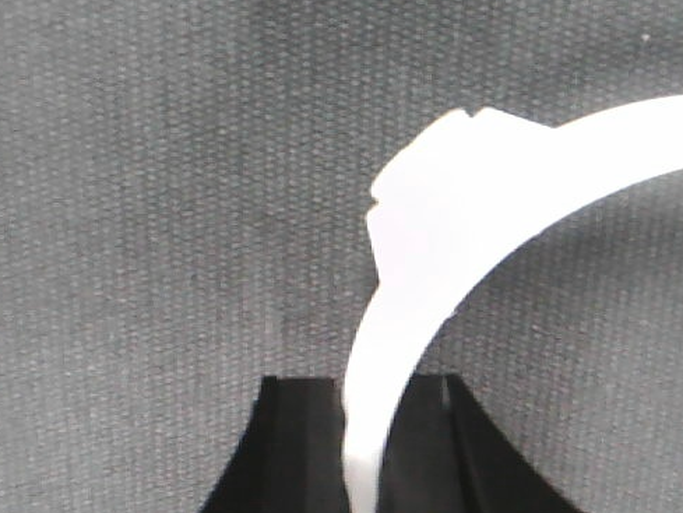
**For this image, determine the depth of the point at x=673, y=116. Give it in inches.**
4.3 inches.

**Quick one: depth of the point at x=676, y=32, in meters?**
0.130 meters.

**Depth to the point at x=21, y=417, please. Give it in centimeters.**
15.7 centimeters.

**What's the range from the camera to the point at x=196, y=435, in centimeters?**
15.6 centimeters.

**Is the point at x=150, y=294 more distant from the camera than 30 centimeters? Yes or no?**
No.

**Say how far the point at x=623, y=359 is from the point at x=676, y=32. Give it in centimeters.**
6.7 centimeters.

